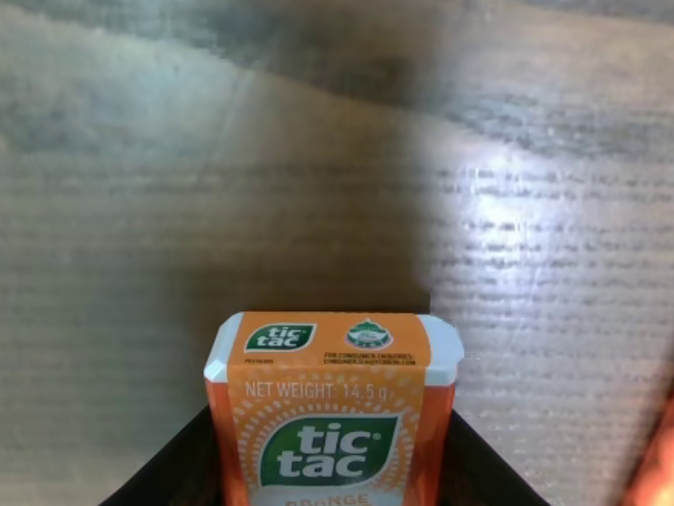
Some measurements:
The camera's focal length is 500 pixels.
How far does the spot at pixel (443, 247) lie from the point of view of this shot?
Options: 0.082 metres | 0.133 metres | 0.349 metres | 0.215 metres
0.082 metres
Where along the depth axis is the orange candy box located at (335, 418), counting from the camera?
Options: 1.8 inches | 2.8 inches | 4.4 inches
2.8 inches
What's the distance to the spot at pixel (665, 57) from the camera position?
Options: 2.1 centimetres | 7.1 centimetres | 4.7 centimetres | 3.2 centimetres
7.1 centimetres
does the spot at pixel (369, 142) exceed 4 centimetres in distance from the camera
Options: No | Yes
Yes
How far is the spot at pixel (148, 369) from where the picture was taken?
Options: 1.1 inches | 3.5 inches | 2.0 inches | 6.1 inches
3.5 inches
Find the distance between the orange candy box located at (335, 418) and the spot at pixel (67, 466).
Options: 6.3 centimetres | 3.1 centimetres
6.3 centimetres
